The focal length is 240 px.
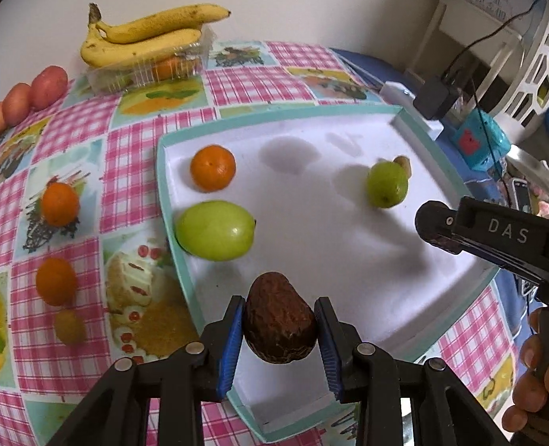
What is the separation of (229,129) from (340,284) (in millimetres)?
164

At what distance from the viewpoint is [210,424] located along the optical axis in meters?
0.114

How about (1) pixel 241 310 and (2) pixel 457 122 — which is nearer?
(1) pixel 241 310

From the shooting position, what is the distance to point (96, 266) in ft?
0.497

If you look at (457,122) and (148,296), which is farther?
(457,122)

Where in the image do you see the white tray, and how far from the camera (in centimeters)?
[326, 243], 18.7 centimeters

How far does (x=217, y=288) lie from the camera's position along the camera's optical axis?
0.158 m

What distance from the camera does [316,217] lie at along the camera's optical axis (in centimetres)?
19.7

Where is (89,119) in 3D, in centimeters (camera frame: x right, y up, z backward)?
(-23.2, 13.5, -22.0)

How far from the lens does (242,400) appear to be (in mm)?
124

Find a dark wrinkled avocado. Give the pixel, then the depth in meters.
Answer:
(279, 318), 0.098 meters

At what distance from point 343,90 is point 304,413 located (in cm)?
37.2

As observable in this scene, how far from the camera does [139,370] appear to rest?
0.204 ft

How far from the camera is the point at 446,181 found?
239 millimetres

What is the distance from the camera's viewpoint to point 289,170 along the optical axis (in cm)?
21.6

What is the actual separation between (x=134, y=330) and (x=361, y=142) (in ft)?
0.929

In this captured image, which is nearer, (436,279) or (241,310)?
(241,310)

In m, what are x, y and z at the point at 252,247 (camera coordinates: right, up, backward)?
(-0.016, -0.018, -0.176)

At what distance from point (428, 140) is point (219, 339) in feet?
1.015
